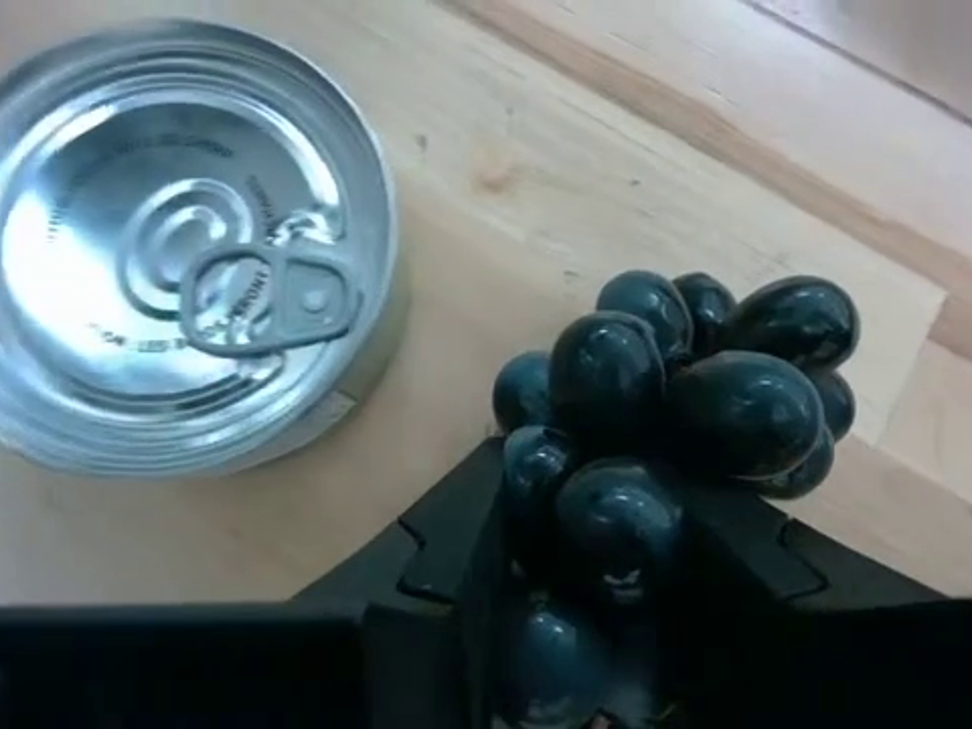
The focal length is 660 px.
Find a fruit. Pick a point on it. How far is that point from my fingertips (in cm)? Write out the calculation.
Where the fingertips would meet: at (584, 473), depth ~ 10.9 cm
Fruit: at (794, 322), depth ~ 10.2 cm
Ahead = object depth - fingertip depth = 10.2 - 10.9 = -0.7 cm
Right of the fingertips ~ 3.2 cm
Down from the fingertips ~ -2.4 cm
Straight-line distance = sqrt(ahead**2 + right**2 + down**2) = sqrt((-0.7)**2 + 3.2**2 + (-2.4)**2) = 4.1 cm
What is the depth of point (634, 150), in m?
0.163
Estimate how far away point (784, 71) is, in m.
0.168
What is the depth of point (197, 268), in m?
0.120
